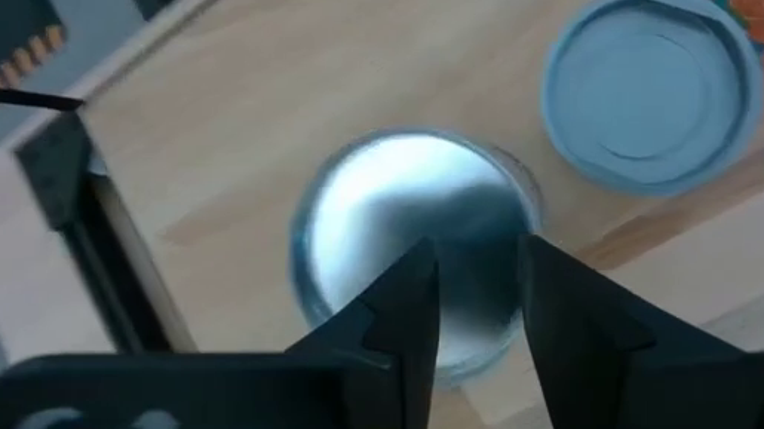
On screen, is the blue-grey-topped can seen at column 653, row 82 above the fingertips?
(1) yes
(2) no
(1) yes
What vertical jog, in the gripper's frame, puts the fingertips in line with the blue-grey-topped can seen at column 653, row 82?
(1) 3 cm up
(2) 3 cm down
(1) 3 cm up
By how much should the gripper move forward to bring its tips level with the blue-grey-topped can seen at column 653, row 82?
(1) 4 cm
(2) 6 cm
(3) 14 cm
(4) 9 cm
(2) 6 cm
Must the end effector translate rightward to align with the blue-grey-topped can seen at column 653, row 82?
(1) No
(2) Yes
(2) Yes
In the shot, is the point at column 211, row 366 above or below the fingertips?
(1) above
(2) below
(2) below
